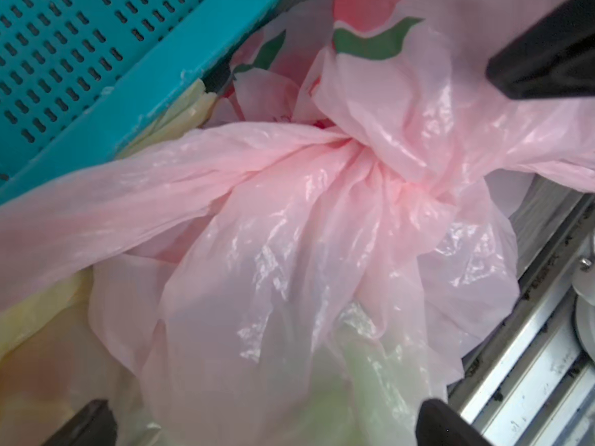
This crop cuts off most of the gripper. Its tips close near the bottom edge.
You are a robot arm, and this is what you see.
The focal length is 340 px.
Say how the jaws should travel, in their own frame, to arrive at the pink plastic bag at (x=299, y=256). (in millimetres) 14 millimetres to the right, then 32 millimetres up, then 32 millimetres forward
